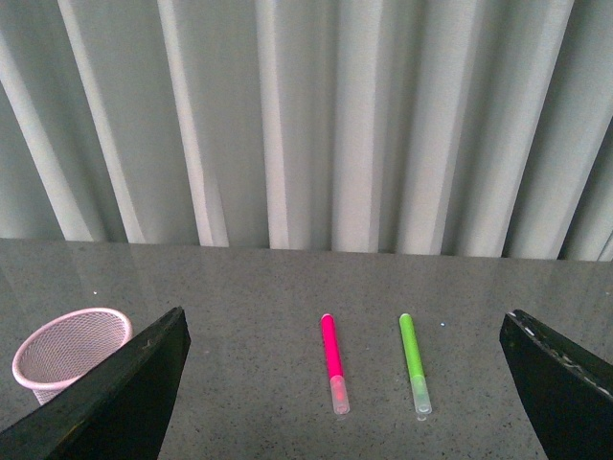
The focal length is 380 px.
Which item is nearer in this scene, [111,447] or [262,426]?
[111,447]

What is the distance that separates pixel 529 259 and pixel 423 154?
0.835 feet

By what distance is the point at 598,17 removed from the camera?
457mm

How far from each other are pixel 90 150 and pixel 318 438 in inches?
22.48

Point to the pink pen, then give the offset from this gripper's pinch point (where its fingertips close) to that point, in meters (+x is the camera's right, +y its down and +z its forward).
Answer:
(334,358), offset (0.023, 0.116, 0.325)

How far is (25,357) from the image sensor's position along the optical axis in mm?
319

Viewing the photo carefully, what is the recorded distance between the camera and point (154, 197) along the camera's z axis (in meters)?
0.643

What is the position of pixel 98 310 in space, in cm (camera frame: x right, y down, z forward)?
(-19.7, 7.2, 35.7)

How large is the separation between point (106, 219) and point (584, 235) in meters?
0.818

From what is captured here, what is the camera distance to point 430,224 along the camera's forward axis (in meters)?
0.616

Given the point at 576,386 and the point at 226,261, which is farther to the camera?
the point at 226,261

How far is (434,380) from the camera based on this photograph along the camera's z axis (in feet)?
1.350

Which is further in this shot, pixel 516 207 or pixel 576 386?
pixel 516 207

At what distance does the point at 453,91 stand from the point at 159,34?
412 millimetres

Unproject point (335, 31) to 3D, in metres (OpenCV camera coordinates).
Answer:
(0.039, -0.276, 0.514)

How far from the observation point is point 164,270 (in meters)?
0.598

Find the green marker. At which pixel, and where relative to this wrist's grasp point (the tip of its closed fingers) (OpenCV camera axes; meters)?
(412, 358), offset (0.109, 0.116, 0.324)

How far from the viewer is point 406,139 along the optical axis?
1.920 ft

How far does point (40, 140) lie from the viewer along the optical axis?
1.883 feet
